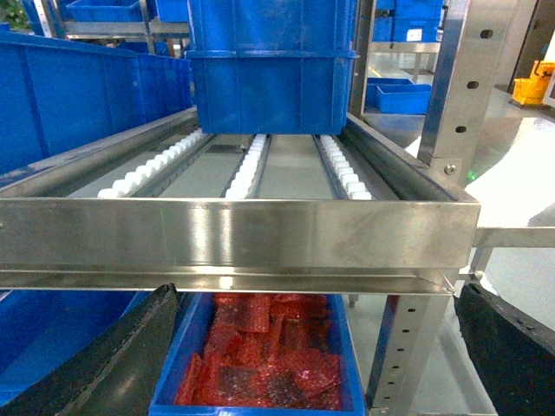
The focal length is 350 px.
Check whether the distance from the camera to the spot at (201, 91) is below 1400 millimetres. Answer: Yes
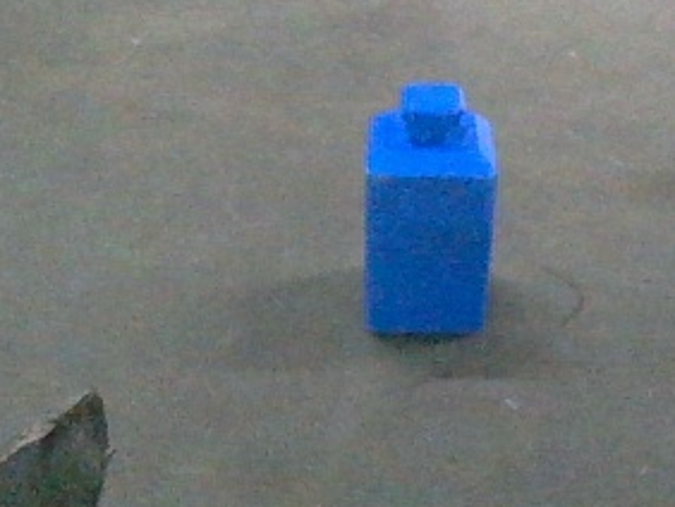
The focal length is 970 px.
Check whether the distance from the camera to the spot at (434, 214) is below 250 millimetres. Answer: No
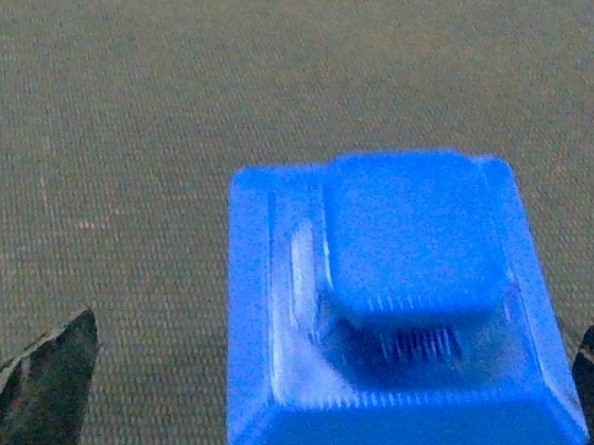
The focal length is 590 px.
Check whether the distance from the camera to the spot at (162, 54) is below 100 millimetres. Answer: No
